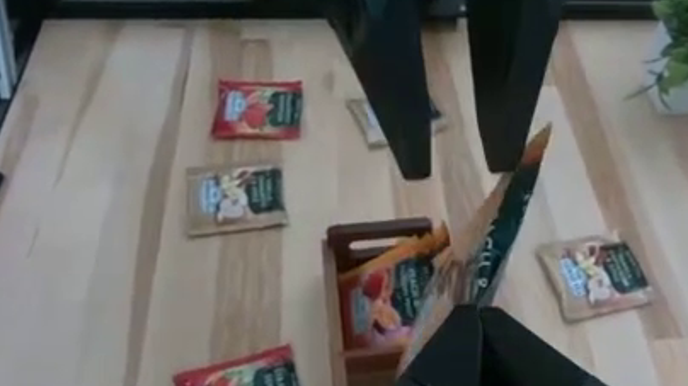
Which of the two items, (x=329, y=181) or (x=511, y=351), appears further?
(x=329, y=181)

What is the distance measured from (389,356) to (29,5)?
19.43 inches

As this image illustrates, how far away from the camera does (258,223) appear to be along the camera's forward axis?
44.1 cm

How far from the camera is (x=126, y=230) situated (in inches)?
17.47

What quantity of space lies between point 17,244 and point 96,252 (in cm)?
5.7

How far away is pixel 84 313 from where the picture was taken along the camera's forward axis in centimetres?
40.4

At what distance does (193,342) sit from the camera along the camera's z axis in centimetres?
38.7

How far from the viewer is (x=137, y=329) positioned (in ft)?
1.295

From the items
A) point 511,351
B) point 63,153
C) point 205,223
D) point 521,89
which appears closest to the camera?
point 511,351

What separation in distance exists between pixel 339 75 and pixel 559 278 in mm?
281

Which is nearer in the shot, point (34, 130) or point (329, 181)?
point (329, 181)

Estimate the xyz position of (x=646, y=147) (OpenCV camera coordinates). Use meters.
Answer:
(0.280, -0.044, 0.482)

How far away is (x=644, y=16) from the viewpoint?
0.592 meters

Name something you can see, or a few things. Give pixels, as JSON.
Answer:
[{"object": "tea sachet", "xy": [494, 238]}]

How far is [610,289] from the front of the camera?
394mm

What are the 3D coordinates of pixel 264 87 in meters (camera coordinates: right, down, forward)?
(-0.070, -0.096, 0.531)

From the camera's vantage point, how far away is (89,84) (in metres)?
0.541

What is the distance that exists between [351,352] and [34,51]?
437mm
